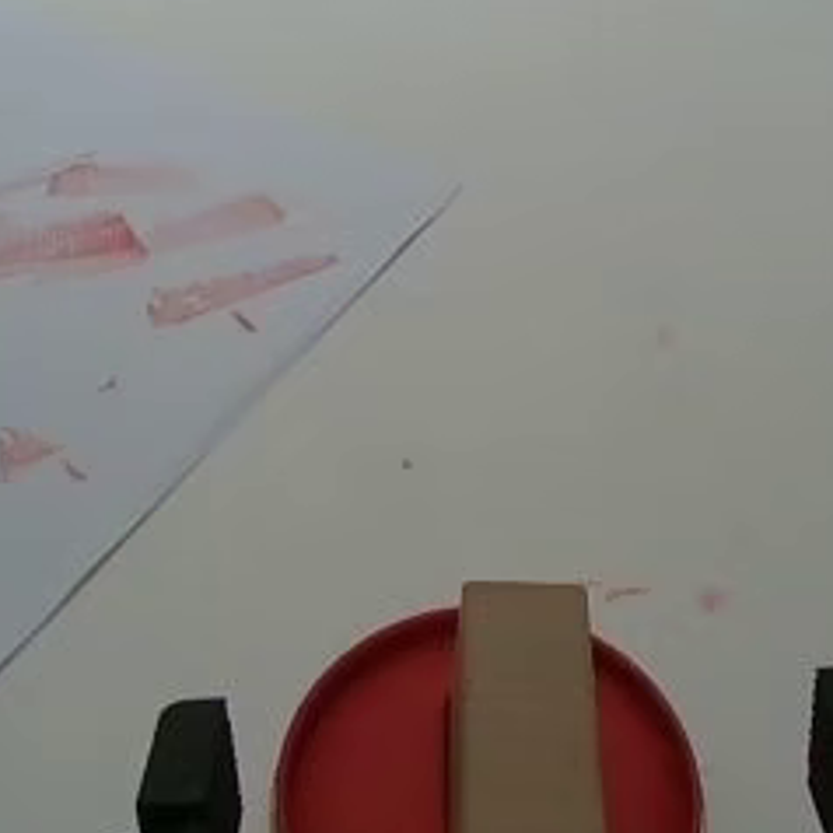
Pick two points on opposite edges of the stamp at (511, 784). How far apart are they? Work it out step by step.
Real size ≈ 2.0 cm
Edges: (449, 784), (603, 784)
Size in pixels = 603 − 449 = 154 px
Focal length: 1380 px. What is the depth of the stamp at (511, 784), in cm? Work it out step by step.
Depth = focal length × real size / size in pixels = 1380 × 2.0 / 154 = 17.9 cm
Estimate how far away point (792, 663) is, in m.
0.240
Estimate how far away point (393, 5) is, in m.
0.388
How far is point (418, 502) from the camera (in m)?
0.262
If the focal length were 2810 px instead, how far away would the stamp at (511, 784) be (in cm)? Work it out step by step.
Depth = focal length × real size / size in pixels = 2810 × 2.0 / 154 = 36.5 cm
